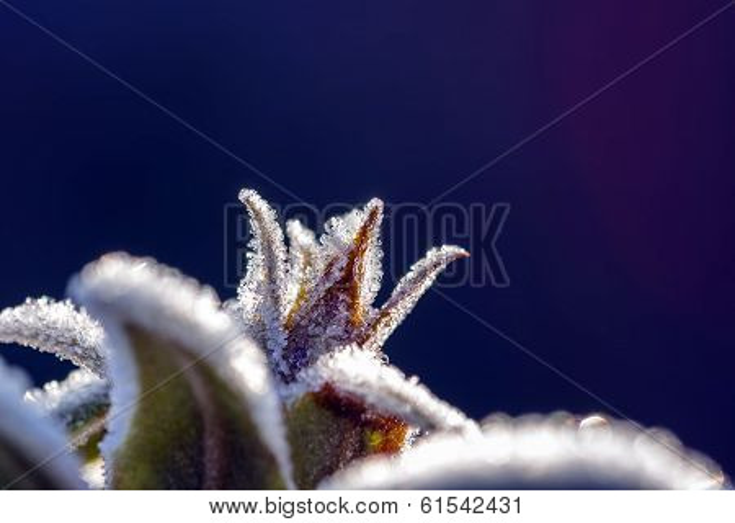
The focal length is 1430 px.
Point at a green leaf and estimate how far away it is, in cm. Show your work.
Pixel: (182, 384)
Endpoints: (111, 255), (237, 487)
Span in pixels = √((237 - 111)² + (487 - 255)²) = 264 px
Actual span ≈ 1.3 cm
Distance = focal length × actual span / span in pixels = 1430 × 1.3 / 264 = 7.0 cm
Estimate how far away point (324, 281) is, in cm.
8.4
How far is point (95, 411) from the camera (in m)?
0.078
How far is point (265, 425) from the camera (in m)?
0.071
